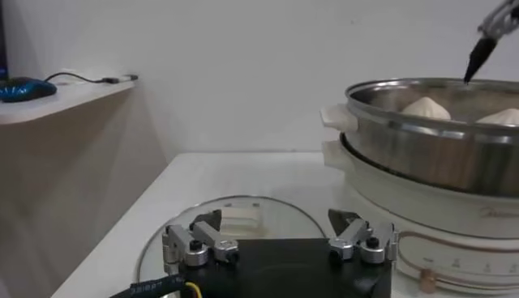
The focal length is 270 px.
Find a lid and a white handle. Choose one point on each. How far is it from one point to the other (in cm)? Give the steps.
Lid: at (258, 217), depth ≈ 38.1 cm
White handle: at (337, 118), depth ≈ 36.2 cm
Difference across the image ≈ 17.6 cm
Depth difference = 38.1 − 36.2 = 1.9 cm
Total distance = √(difference across the image² + depth difference²) = √(17.6² + 1.9²) = 17.7 cm
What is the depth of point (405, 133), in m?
0.285
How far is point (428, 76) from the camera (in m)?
0.644
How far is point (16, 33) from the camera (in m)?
0.666
